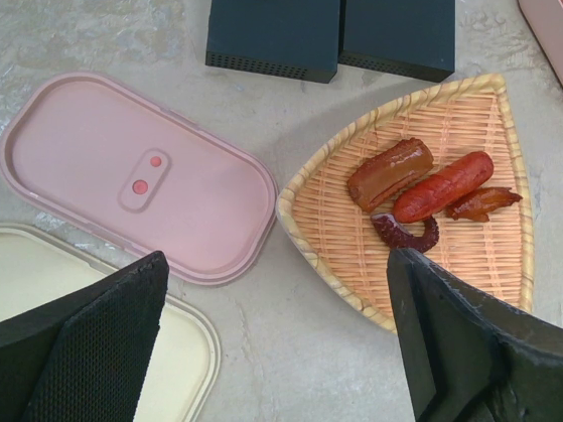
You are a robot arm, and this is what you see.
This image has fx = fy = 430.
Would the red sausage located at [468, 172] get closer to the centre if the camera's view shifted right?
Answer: yes
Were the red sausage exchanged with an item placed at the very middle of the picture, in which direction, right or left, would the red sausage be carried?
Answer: left
